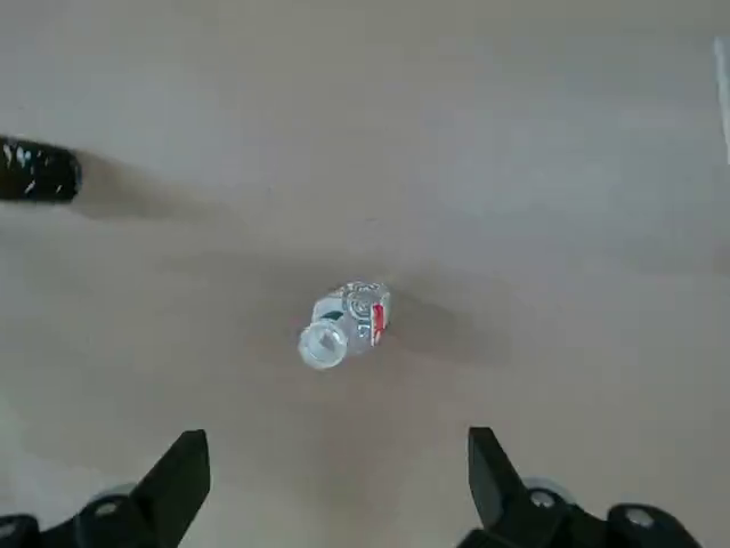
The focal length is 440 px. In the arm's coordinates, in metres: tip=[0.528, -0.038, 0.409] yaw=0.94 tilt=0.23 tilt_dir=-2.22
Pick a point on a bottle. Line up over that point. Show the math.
Bottle: pixel (350, 319)
Spot straight below the gripper: (436, 283)
Offset right in the image ~ -0.060 m
Offset up in the image ~ -0.009 m
Image right, in the arm's axes = (cos(yaw), sin(yaw)) = (cos(0.94), sin(0.94)) = (0.590, 0.808)
Image up, in the arm's axes = (-sin(yaw), cos(yaw)) = (-0.808, 0.590)
Move = offset right * image right + offset up * image up = -0.060 * (0.590, 0.808) + (-0.009) * (-0.808, 0.590) = (-0.028, -0.054) m
Goal = tip + move = (0.528, -0.038) + (-0.028, -0.054) = (0.500, -0.092) m
Distance to move = sqrt((-0.028)**2 + (-0.054)**2) = 0.061 m
Lined up already (within 0.02 m)? 0.061 >= 0.02, so no
